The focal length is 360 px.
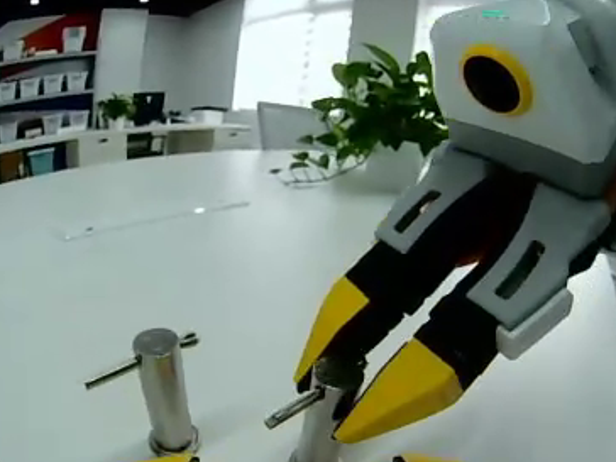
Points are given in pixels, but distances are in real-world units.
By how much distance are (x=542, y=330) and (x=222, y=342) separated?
0.643 feet

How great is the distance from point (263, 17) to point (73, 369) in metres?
4.512

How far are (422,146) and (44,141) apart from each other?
3096 millimetres

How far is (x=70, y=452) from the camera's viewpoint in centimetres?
12.3

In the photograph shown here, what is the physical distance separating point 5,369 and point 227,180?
0.626m

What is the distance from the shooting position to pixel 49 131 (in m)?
3.675

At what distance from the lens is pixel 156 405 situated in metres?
0.127

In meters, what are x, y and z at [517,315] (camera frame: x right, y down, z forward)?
(0.068, 0.024, 0.100)

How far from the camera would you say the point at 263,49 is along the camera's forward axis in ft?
12.603

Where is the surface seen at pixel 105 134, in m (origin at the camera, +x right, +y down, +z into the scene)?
(-1.507, -0.811, 2.374)

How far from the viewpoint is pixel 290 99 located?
11.927 ft

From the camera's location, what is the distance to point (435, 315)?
0.119 metres

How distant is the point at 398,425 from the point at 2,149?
338.4cm

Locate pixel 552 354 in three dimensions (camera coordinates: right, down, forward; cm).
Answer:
(23.3, 10.2, 26.6)

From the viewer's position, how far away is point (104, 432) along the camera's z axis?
0.461ft

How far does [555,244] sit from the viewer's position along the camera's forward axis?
0.103m

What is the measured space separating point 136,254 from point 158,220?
0.381 feet

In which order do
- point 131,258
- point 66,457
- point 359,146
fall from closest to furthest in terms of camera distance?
point 66,457, point 131,258, point 359,146

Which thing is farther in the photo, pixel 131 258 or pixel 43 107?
pixel 43 107

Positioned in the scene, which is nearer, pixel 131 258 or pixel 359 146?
pixel 131 258

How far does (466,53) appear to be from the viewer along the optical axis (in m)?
0.102

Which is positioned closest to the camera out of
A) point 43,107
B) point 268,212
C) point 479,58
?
point 479,58

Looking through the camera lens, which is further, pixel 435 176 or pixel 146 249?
pixel 146 249
